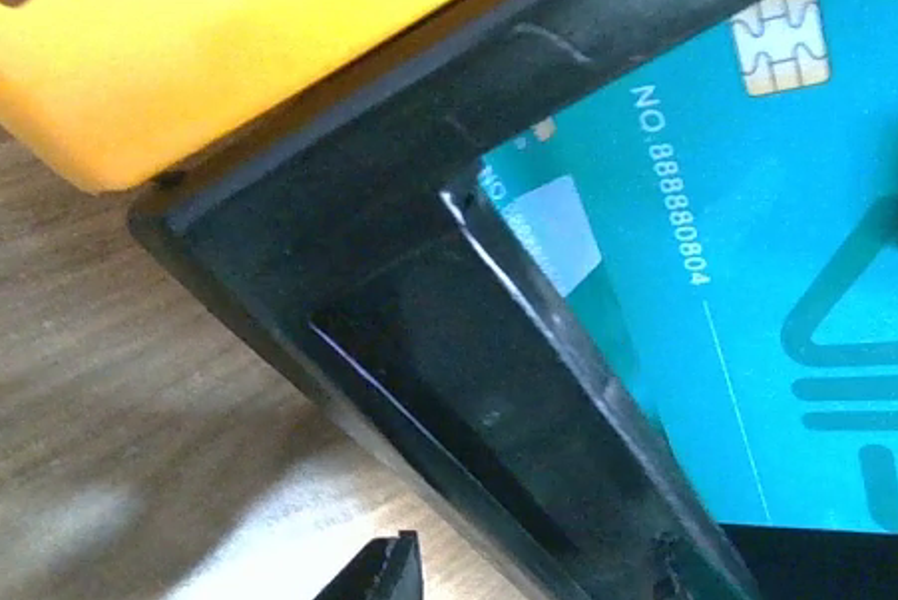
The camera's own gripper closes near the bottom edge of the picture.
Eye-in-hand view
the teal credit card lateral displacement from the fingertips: 2.3cm to the right
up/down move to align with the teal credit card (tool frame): 4.3cm up
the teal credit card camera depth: 9.2cm
